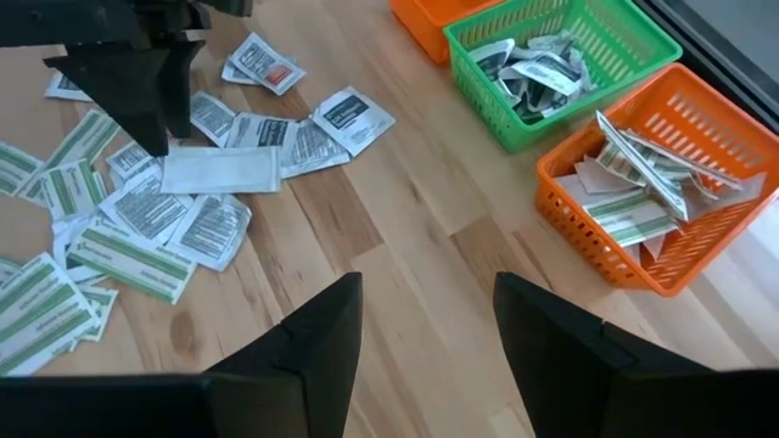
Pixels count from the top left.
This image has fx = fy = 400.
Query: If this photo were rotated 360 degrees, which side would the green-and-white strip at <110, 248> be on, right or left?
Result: left
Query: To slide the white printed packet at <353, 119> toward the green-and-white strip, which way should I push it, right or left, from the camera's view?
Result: left
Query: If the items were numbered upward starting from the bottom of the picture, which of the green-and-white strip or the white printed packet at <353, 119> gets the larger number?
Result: the white printed packet
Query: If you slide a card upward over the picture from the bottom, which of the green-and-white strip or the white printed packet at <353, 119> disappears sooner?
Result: the green-and-white strip
